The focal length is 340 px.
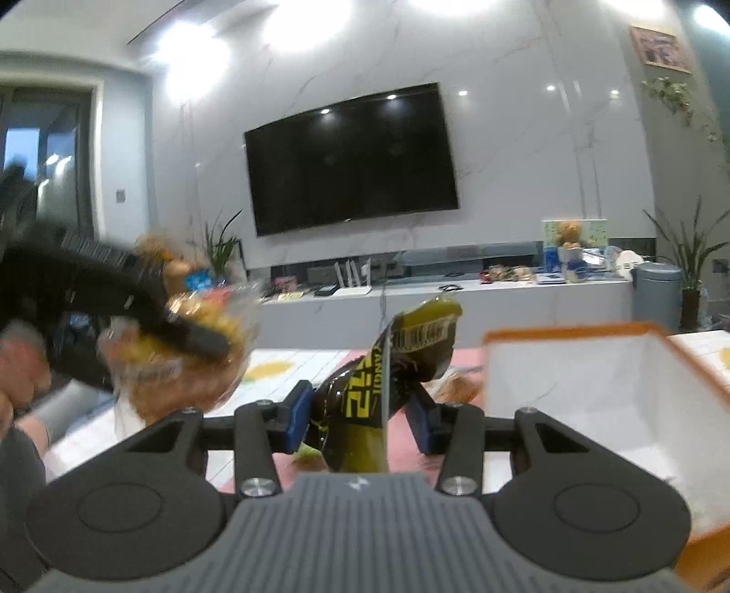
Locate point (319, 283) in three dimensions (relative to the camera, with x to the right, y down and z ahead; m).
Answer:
(-0.260, -0.165, 2.089)

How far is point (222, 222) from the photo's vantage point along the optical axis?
219.4 centimetres

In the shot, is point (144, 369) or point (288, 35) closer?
point (144, 369)

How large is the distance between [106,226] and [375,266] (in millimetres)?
2158

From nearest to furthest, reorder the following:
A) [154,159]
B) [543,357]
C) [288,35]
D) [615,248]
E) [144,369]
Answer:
[144,369] < [543,357] < [615,248] < [288,35] < [154,159]

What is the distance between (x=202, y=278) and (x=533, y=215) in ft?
6.89

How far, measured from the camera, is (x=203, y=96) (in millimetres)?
1994

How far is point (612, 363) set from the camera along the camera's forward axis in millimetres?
320

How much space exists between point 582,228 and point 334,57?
175.3 centimetres

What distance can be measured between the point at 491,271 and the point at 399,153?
2.604 feet

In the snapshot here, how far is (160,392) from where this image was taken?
0.522 feet

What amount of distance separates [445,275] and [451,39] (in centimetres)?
141.6

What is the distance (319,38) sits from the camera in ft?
5.42

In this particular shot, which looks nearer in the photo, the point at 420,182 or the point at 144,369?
the point at 144,369

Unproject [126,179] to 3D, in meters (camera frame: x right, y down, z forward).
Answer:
(-1.964, -1.083, 2.196)

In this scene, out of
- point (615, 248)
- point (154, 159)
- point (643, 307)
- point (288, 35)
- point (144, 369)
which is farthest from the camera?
point (154, 159)

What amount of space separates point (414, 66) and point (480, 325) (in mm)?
1484

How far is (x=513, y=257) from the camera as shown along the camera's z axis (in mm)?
1728

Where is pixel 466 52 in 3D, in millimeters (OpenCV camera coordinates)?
(585, -1450, 1452)

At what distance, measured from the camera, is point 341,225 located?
6.401 feet

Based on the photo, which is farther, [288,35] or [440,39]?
[288,35]

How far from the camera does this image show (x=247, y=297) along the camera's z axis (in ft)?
0.63

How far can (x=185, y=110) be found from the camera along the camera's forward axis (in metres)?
2.08
